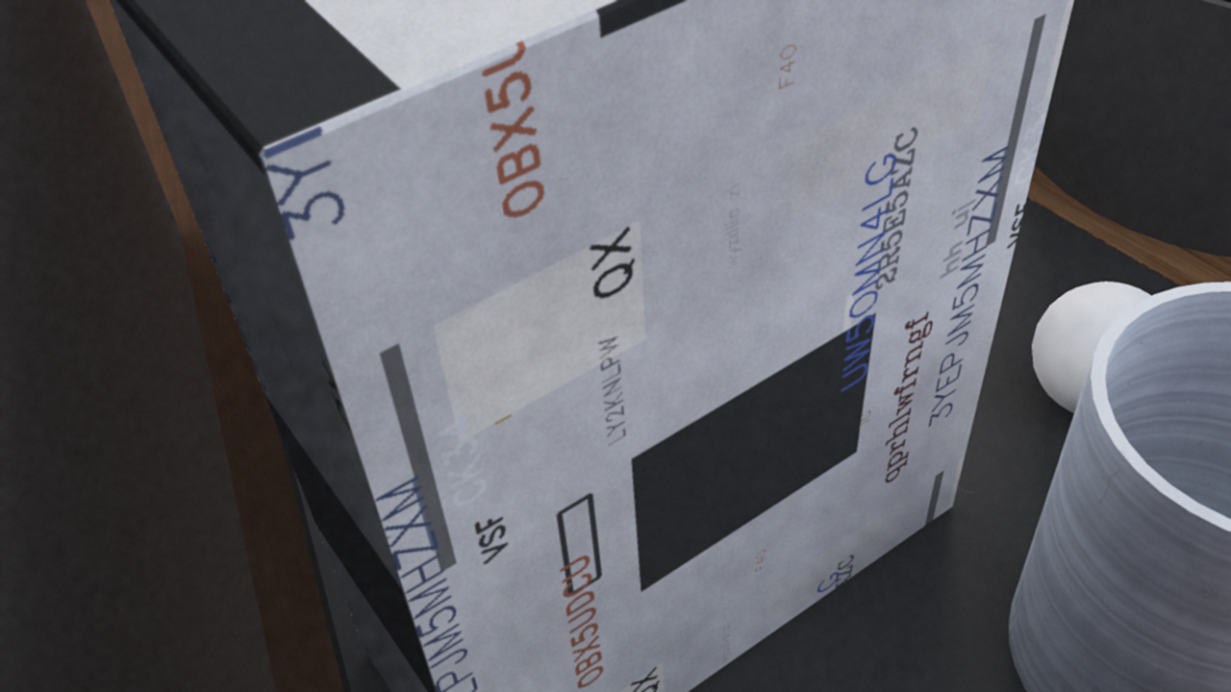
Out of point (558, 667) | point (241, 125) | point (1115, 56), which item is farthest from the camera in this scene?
point (1115, 56)

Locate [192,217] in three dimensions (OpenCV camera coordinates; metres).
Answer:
(-0.556, -0.169, 1.605)

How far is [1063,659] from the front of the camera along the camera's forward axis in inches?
11.83

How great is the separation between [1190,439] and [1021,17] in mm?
140

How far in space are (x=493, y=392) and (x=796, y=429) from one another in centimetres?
9.6

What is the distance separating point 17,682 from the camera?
1.461 ft

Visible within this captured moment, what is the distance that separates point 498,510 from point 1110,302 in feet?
0.725

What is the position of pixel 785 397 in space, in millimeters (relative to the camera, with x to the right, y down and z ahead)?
(37, 11, 268)

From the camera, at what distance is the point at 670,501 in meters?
0.264

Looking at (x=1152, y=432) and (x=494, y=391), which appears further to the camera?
(x=1152, y=432)

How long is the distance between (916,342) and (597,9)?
0.146 meters

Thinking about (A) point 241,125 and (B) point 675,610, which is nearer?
(A) point 241,125

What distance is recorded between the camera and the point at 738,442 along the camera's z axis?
0.267 m

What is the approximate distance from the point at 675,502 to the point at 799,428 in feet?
0.118

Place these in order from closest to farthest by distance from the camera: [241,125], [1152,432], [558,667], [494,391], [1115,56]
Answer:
1. [241,125]
2. [494,391]
3. [558,667]
4. [1152,432]
5. [1115,56]

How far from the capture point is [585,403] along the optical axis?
22.5cm

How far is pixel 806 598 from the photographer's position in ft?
1.116

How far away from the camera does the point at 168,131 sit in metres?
0.207

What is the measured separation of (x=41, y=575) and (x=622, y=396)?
38.6cm

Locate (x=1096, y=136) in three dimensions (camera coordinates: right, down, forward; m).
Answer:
(0.172, -0.075, 0.437)

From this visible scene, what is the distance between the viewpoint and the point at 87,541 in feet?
1.998

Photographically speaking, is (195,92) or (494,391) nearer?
(195,92)

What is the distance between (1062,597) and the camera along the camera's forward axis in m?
0.292
